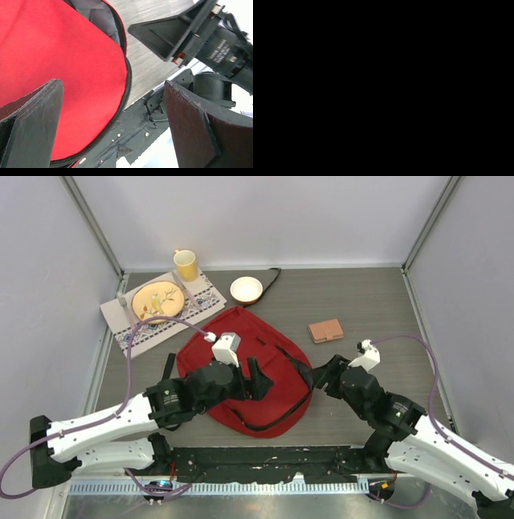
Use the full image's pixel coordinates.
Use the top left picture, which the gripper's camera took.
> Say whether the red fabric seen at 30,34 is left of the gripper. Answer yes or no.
yes
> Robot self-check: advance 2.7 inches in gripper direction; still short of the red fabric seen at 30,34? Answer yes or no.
yes
